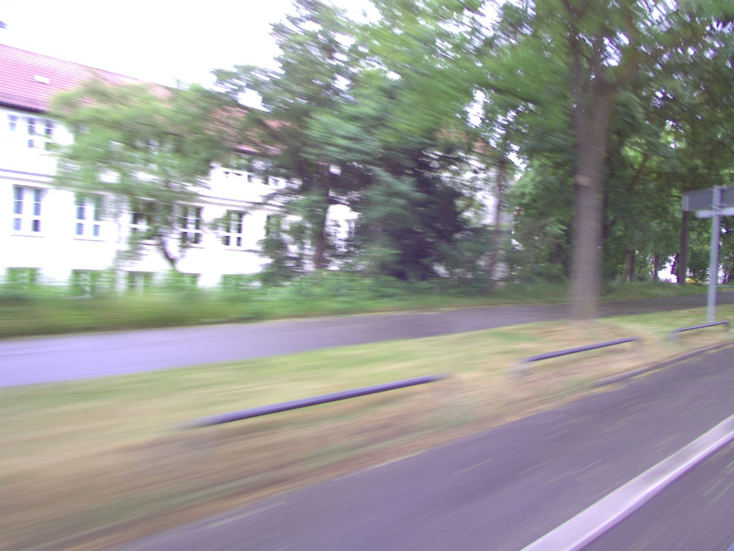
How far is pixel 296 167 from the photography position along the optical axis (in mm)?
17969

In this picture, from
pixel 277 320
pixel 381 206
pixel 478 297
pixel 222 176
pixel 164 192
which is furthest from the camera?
pixel 222 176

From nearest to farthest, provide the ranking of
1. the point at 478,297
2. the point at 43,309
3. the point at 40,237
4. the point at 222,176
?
1. the point at 43,309
2. the point at 478,297
3. the point at 40,237
4. the point at 222,176

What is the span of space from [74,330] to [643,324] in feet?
32.2

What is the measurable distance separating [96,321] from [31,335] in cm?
86

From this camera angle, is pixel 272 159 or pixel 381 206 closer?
pixel 381 206

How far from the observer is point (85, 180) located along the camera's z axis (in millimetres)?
17663

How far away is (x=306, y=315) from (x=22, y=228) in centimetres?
2373

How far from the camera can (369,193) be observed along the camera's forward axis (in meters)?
11.9

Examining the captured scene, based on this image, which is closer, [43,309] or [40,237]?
[43,309]

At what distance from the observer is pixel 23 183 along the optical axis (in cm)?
2588

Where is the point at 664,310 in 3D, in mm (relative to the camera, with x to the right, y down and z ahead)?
(7841, 895, 12744)

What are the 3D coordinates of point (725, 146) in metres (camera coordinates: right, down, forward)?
(14.96, -5.17, 19.95)

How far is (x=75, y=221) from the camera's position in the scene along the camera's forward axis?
2755 centimetres

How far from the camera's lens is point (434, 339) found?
723 centimetres

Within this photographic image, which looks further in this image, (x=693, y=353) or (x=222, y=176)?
(x=222, y=176)

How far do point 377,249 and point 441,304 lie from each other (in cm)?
207

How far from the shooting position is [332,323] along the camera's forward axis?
8.92 metres

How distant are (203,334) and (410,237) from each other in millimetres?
8095

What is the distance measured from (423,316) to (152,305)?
16.5 feet

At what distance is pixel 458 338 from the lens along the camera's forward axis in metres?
7.35

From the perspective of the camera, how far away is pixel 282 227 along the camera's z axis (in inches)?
905

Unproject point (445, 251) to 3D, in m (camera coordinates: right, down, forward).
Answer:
(2.32, -0.68, 14.52)
